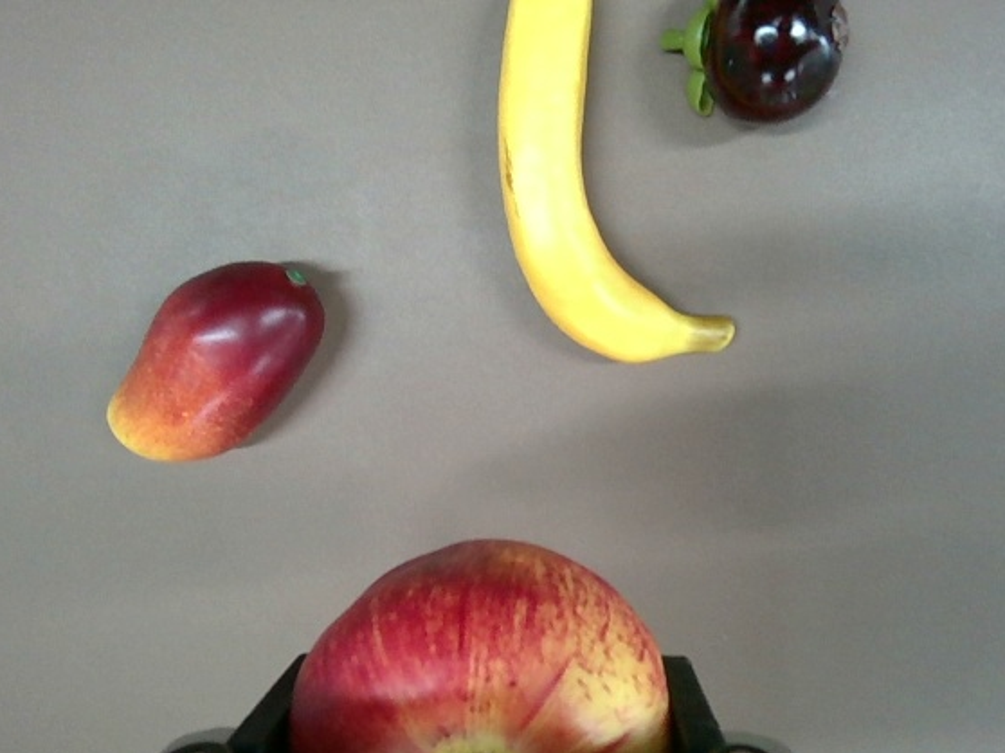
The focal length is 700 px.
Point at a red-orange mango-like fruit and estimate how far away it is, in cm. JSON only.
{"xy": [218, 359], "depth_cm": 30.8}
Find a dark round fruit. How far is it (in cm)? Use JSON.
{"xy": [775, 56], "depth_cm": 27.1}
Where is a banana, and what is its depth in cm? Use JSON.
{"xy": [566, 199], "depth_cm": 30.0}
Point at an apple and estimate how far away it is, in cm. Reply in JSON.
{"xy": [479, 712], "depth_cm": 11.6}
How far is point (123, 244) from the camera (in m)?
0.351
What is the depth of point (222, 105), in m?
0.332
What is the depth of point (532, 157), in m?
0.296
